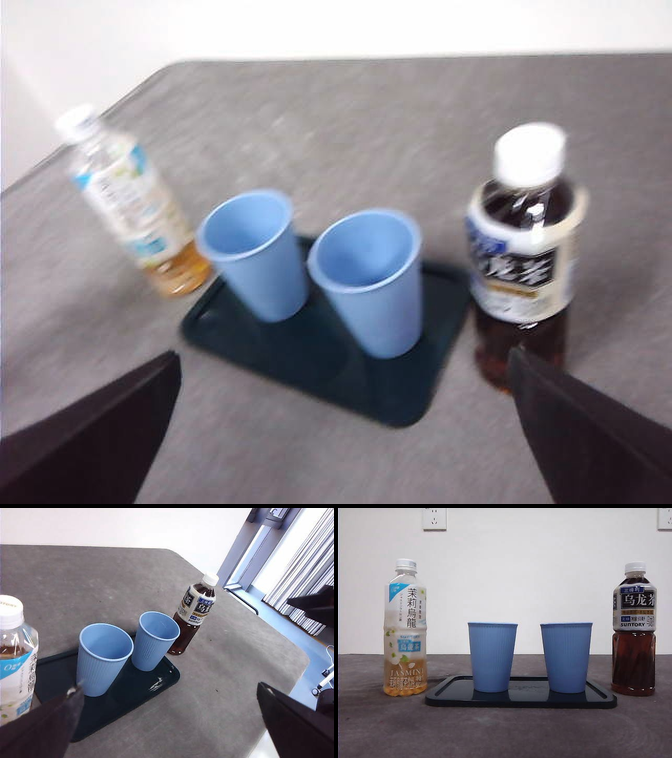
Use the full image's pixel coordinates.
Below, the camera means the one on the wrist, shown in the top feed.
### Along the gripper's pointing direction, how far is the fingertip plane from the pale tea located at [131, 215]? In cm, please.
about 32.9cm

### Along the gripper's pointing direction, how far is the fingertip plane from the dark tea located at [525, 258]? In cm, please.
about 12.8cm

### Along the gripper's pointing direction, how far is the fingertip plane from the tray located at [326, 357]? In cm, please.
about 25.9cm

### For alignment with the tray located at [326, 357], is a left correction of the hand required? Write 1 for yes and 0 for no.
1

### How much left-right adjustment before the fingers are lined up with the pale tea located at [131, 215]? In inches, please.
left by 8.0in

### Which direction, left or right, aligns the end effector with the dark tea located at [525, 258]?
right

